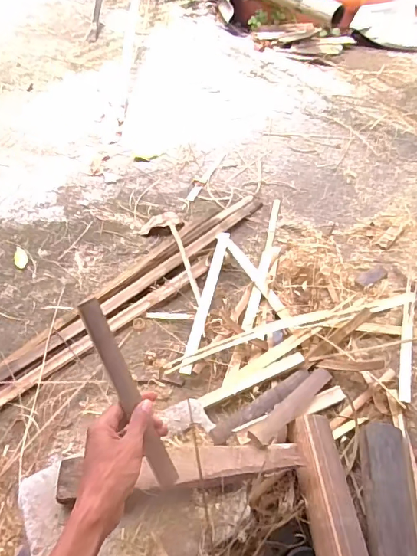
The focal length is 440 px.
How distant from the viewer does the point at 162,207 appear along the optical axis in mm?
1098

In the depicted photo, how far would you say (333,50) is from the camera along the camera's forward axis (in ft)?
5.486

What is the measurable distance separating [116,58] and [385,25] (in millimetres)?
1048

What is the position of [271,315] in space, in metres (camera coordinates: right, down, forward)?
(0.124, 0.075, 0.856)

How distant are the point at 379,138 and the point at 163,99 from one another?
68.3cm

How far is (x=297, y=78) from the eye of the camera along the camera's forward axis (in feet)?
4.851

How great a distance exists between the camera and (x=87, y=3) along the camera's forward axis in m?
1.976

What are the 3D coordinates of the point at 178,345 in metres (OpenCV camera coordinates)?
(-0.056, 0.128, 0.828)

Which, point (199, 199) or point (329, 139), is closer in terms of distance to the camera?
point (199, 199)

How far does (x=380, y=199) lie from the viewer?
1.076 meters

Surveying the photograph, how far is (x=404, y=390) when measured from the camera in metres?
0.752

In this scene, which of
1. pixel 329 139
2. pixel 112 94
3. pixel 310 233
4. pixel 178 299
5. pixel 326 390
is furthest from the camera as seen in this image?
pixel 112 94

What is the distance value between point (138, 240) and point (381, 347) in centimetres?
57.8

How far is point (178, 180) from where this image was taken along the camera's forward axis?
1166 millimetres

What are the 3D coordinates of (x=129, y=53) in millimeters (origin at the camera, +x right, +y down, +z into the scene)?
(-279, -790, 1534)

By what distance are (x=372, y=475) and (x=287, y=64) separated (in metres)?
1.395

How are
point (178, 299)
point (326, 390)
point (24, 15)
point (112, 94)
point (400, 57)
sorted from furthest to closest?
1. point (24, 15)
2. point (400, 57)
3. point (112, 94)
4. point (178, 299)
5. point (326, 390)

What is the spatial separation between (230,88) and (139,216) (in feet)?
2.104

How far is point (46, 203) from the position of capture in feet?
3.737

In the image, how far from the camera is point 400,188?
1099 millimetres

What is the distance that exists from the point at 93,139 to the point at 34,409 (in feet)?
2.757

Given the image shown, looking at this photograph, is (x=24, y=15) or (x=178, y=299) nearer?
(x=178, y=299)

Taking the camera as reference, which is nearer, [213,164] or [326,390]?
[326,390]
